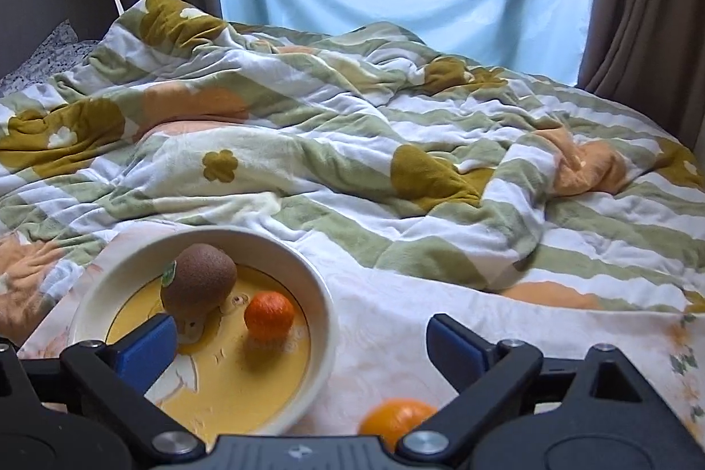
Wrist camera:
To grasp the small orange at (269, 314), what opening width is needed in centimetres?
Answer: 3.6 cm
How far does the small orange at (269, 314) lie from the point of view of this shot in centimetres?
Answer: 28.9 cm
